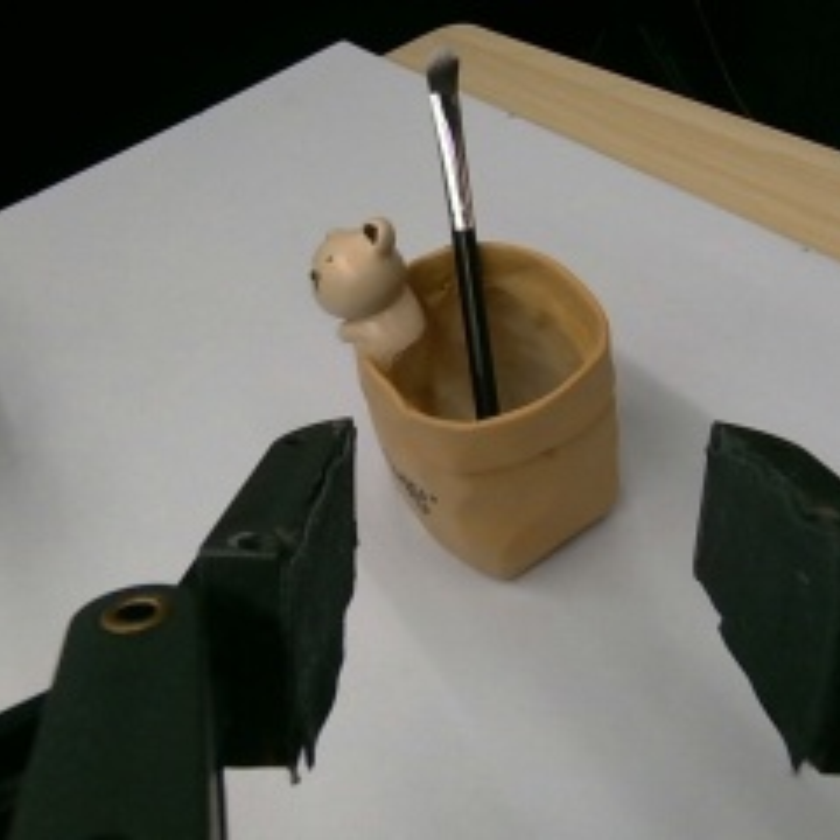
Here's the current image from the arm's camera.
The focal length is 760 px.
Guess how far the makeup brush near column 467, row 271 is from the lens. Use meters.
0.226 m.

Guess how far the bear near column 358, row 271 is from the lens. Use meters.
0.203 m.

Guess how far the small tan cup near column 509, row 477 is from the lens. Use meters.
0.203 m.

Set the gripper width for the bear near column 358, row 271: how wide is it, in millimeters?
22 mm.

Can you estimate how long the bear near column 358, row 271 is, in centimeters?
3.9 cm.

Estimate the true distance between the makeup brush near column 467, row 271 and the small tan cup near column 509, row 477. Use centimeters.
6.5 cm.

